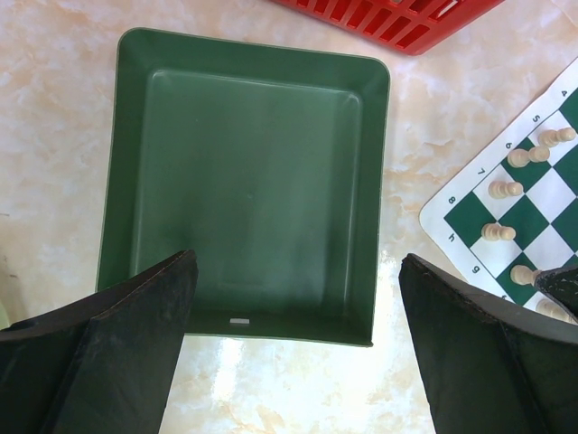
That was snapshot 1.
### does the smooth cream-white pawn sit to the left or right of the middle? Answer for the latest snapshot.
Right.

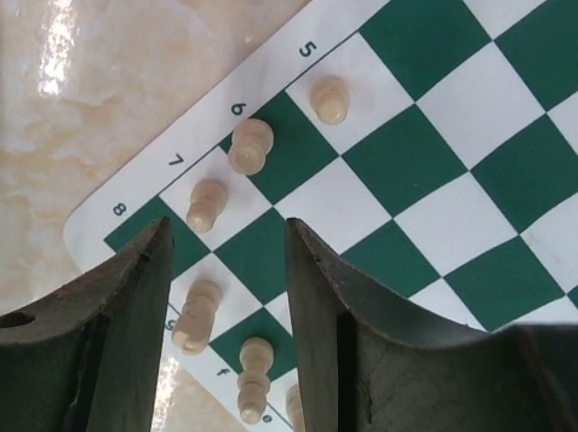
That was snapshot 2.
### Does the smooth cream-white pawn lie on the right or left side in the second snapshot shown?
Left.

